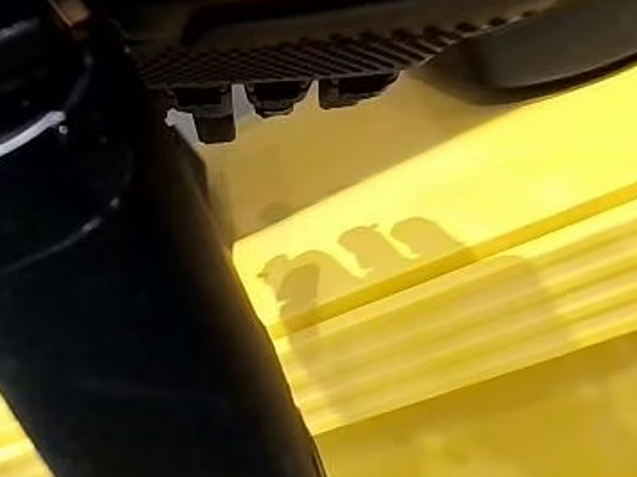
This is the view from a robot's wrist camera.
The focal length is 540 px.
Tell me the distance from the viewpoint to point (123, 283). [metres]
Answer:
~0.059m
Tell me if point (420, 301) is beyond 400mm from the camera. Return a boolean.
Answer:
false
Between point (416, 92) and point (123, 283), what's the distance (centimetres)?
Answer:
~34.0cm
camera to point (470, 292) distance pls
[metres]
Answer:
~0.214m
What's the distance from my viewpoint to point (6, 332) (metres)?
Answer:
~0.057m
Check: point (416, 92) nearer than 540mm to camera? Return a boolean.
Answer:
true
